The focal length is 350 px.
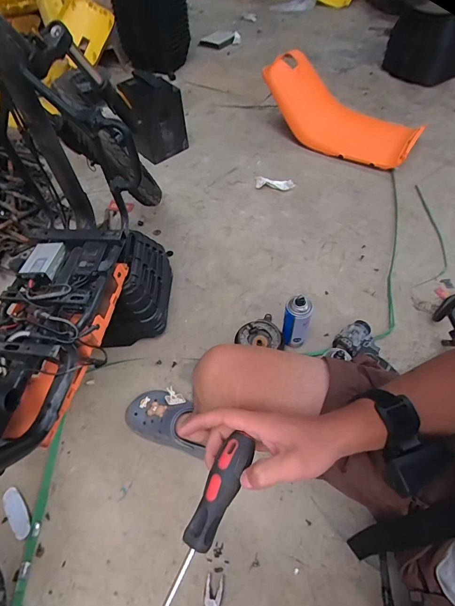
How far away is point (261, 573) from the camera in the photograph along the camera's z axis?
2.232ft

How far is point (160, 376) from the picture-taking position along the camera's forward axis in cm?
91.9

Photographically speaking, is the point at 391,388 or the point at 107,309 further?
the point at 107,309

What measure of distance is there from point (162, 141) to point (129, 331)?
2.969 ft

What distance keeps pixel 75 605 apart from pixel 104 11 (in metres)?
2.65

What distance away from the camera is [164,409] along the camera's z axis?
2.629ft

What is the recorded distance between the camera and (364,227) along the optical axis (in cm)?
122.5

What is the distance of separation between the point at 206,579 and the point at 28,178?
3.002 ft

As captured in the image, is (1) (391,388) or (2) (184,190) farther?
(2) (184,190)

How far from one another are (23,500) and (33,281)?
18.68 inches

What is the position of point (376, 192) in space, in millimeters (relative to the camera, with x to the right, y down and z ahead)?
(563, -418, 1339)

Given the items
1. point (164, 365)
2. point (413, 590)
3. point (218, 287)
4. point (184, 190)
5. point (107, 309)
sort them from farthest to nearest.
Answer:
point (184, 190), point (218, 287), point (164, 365), point (107, 309), point (413, 590)

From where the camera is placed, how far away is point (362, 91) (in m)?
1.97

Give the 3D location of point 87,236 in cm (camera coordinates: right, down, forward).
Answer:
(-32.7, -15.5, 82.8)

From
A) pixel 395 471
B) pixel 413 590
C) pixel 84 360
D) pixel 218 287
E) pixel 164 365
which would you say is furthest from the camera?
pixel 218 287

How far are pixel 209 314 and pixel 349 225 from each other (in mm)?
606

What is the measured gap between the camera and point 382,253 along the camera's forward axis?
115.7 centimetres

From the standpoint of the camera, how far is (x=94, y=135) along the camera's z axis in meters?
0.69

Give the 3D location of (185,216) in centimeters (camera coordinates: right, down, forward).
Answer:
(-15.6, -31.9, 131.2)

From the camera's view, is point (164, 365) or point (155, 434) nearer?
point (155, 434)

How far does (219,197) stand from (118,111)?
52.2cm

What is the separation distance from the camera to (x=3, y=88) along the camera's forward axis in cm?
62.7

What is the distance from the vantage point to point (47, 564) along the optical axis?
2.308 feet
